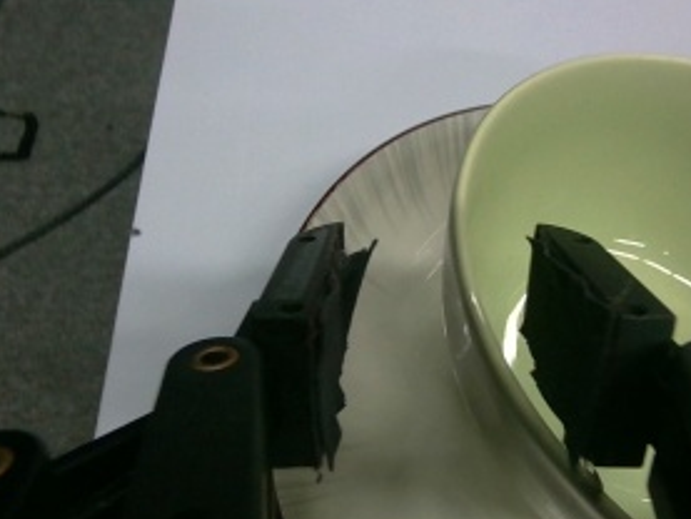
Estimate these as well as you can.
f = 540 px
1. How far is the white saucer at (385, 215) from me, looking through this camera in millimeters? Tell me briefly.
The camera is 164 mm from the white saucer at (385, 215).
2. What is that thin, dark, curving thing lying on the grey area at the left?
It looks like a dark cable or cord.
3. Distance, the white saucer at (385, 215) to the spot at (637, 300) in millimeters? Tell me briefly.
Around 97 mm.
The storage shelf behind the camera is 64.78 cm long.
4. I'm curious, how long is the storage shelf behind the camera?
The storage shelf behind the camera is 64.78 cm long.
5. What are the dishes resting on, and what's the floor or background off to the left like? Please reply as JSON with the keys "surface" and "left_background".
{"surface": "plain white sheet or board", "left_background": "grey, carpet-like"}
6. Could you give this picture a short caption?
Gripper reaching over stacked dishes
